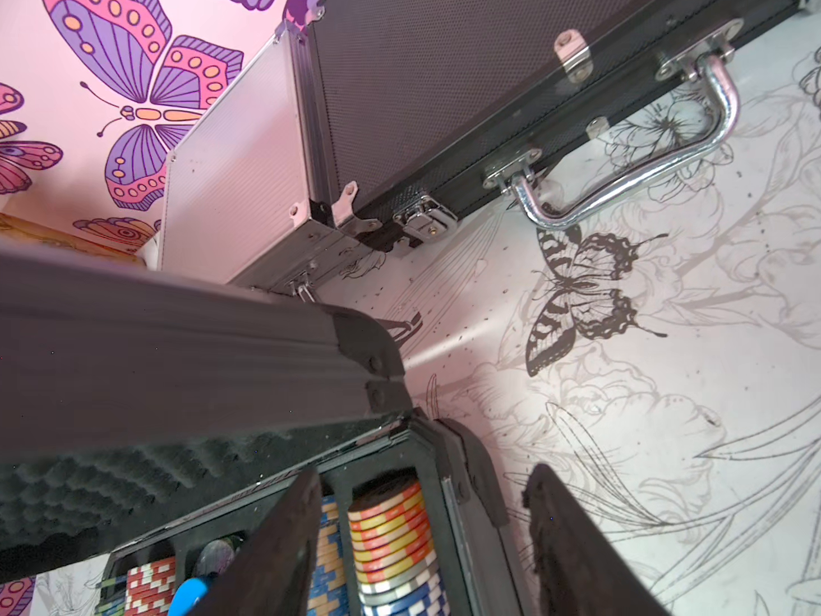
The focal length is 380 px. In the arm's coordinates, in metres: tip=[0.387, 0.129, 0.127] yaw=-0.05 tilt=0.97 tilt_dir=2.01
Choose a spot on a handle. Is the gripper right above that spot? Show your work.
Handle: pixel (708, 67)
Where the gripper would land: (562, 457)
Error right in the picture ≈ 0.090 m
Error up in the picture ≈ 0.155 m
Picture right, in the arm's axes = (cos(yaw), sin(yaw)) = (cos(-0.05), sin(-0.05)) = (0.999, -0.050)
Picture up, in the arm's axes = (-sin(yaw), cos(yaw)) = (0.050, 0.999)
Move = error right × picture right + error up × picture up = 0.090 × (0.999, -0.050) + 0.155 × (0.050, 0.999) = (0.098, 0.150) m
New position = tip + move = (0.387, 0.129) + (0.098, 0.150) = (0.485, 0.279) m
Distance to move = √(0.098² + 0.150²) = 0.179 m
Lined up (within 0.02 m)? 0.179 ≥ 0.02, so no
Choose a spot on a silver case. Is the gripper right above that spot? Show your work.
Silver case: pixel (240, 233)
Where the gripper would land: (562, 457)
Error right in the picture ≈ -0.204 m
Error up in the picture ≈ 0.140 m
Picture right, in the arm's axes = (cos(yaw), sin(yaw)) = (cos(-0.05), sin(-0.05)) = (0.999, -0.050)
Picture up, in the arm's axes = (-sin(yaw), cos(yaw)) = (0.050, 0.999)
Move = error right × picture right + error up × picture up = -0.204 × (0.999, -0.050) + 0.140 × (0.050, 0.999) = (-0.197, 0.150) m
New position = tip + move = (0.387, 0.129) + (-0.197, 0.150) = (0.190, 0.279) m
Distance to move = √((-0.197)² + 0.150²) = 0.248 m
Lined up (within 0.02 m)? 0.248 ≥ 0.02, so no
